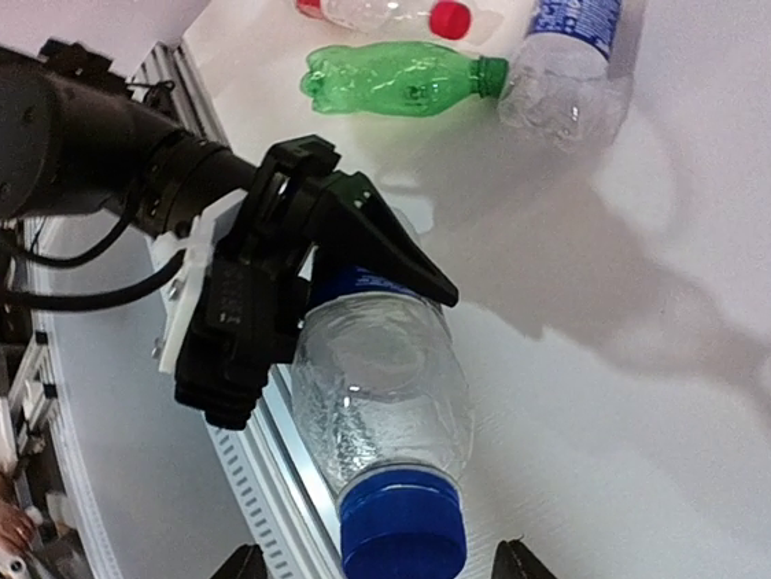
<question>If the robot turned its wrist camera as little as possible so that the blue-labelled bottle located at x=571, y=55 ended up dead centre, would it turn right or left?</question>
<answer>right</answer>
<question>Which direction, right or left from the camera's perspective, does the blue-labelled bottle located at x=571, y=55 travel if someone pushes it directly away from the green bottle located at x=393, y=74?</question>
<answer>right</answer>
